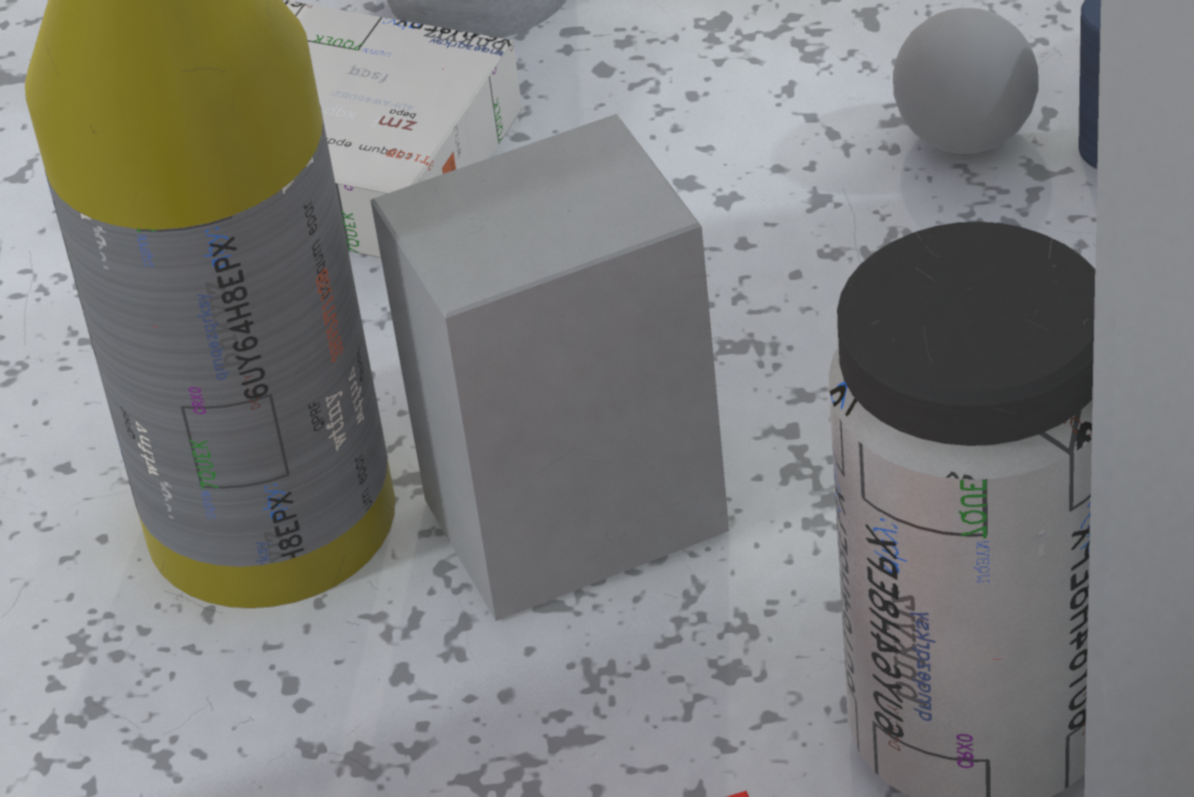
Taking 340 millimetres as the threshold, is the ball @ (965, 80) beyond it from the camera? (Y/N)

Y

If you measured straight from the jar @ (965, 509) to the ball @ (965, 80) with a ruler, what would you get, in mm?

239 millimetres

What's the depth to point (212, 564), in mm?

About 767 millimetres.

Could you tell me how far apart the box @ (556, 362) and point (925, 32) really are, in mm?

I get 193 millimetres.

